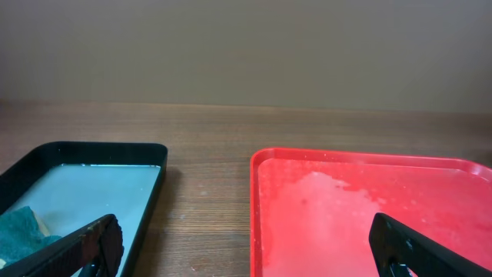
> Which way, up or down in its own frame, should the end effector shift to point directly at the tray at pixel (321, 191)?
The gripper should go down.
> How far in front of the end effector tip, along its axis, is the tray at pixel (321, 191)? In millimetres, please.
222 millimetres in the pointing direction.
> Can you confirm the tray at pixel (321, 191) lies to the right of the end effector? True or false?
true
